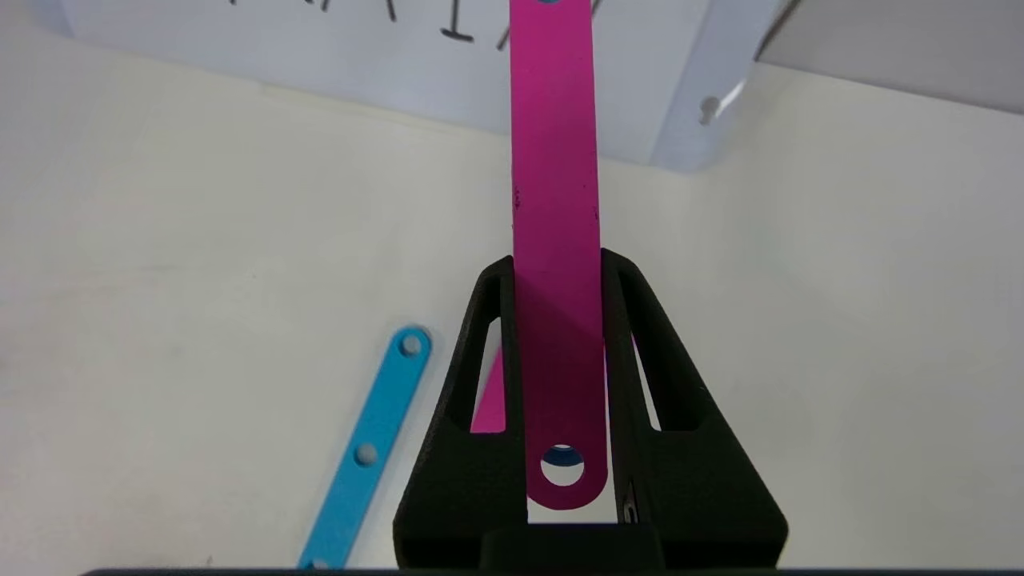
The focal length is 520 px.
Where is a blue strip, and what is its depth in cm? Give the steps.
Location: (364, 458)
Opposite edges: (348, 443), (386, 459)
Apparent size = √((386 − 348)² + (459 − 443)²) = 41 px
Real size ≈ 1.8 cm
Distance = focal length × real size / apparent size = 520 × 1.8 / 41 = 22.8 cm
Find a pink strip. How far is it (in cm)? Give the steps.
Location: (556, 226)
Opposite edges: (513, 255), (599, 252)
Apparent size = √((599 − 513)² + (255 − 252)²) = 86 px
Real size ≈ 1.9 cm
Distance = focal length × real size / apparent size = 520 × 1.9 / 86 = 11.5 cm
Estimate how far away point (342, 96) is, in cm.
27.4
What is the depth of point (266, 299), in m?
0.249
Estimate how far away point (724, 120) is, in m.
0.256
